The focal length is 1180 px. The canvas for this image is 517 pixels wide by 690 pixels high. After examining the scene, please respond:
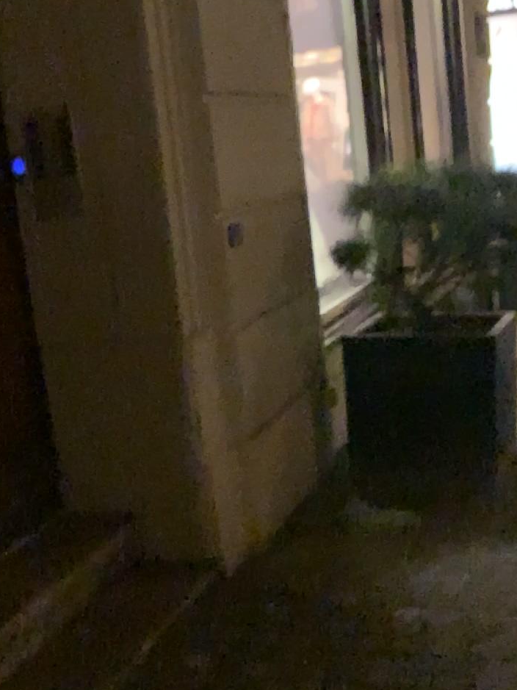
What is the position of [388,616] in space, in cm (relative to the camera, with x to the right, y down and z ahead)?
(36, 76, 330)

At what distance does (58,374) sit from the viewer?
3.84 m

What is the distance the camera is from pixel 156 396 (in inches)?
148

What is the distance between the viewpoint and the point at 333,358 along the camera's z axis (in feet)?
15.4

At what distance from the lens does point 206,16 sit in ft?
12.9

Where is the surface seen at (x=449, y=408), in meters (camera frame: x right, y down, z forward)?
(0.74, 0.24, 4.55)

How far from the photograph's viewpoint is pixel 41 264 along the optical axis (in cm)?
380

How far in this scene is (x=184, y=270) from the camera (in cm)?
376

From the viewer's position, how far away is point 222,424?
3.85 metres

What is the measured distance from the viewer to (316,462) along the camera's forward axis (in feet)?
15.4

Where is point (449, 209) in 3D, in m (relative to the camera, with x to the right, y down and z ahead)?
(0.76, -0.54, 4.72)

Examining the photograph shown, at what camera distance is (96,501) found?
3.84m

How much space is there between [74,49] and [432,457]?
210 centimetres
